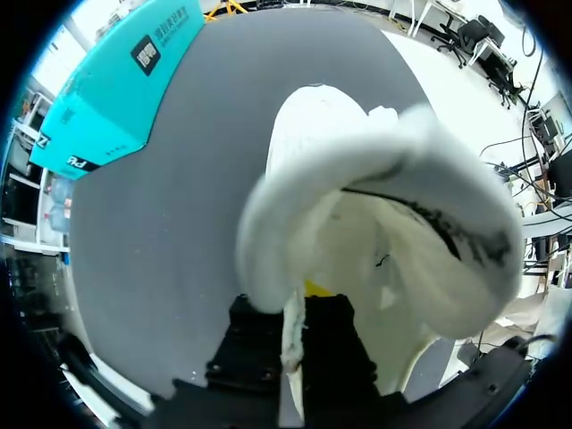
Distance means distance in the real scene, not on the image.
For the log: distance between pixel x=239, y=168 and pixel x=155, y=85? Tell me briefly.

Pixel x=239, y=168 and pixel x=155, y=85 sit about 0.208 m from each other.

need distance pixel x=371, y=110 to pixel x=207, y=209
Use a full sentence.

Taking depth into account, pixel x=371, y=110 and pixel x=207, y=209 are 0.212 m apart.

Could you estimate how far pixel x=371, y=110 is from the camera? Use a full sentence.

From the viewpoint of this photo, pixel x=371, y=110 is 0.185 m away.

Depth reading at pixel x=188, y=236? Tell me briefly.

Pixel x=188, y=236 lies at roughly 0.169 m from the camera.

